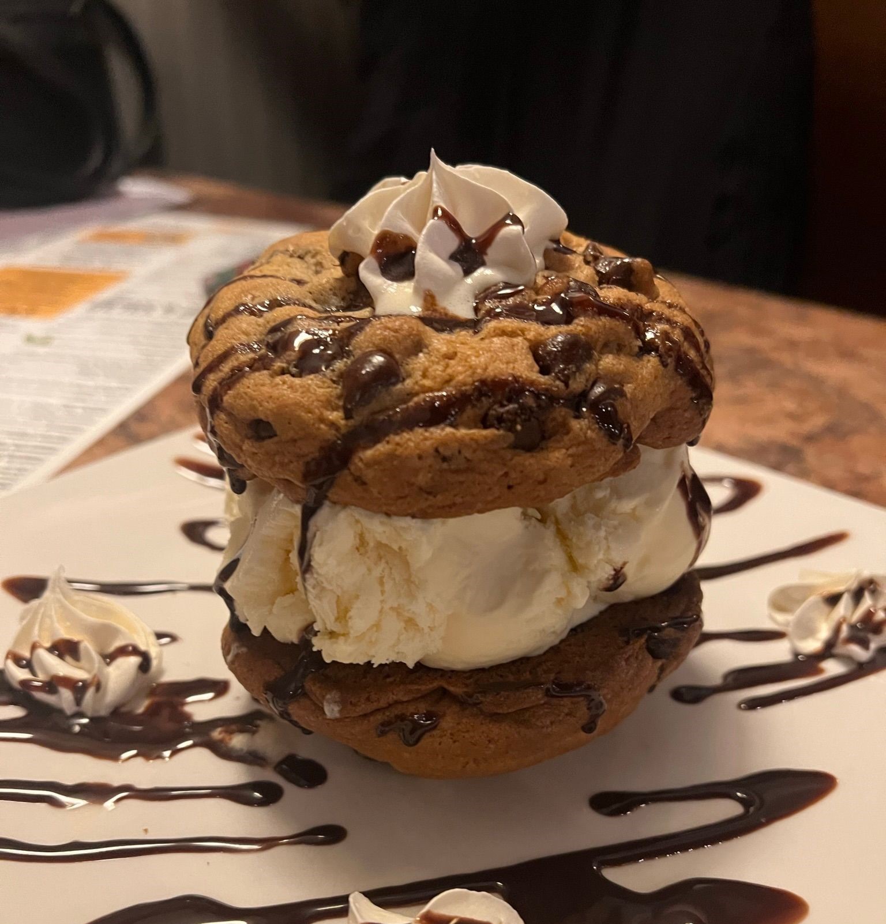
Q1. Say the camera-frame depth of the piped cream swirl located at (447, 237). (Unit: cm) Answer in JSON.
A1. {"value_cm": 26.6}

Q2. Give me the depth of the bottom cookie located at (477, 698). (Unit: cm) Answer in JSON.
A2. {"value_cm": 25.5}

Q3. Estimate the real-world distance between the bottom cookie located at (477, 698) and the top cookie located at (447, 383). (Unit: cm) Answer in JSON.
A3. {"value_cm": 6.4}

